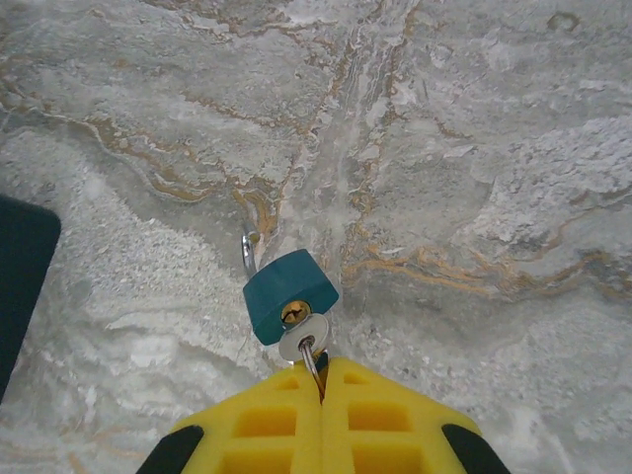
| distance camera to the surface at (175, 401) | 0.18 m |
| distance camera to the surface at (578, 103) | 0.18 m |
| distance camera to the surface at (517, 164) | 0.18 m |
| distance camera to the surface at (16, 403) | 0.19 m |
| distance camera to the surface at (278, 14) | 0.21 m |
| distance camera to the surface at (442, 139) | 0.19 m |
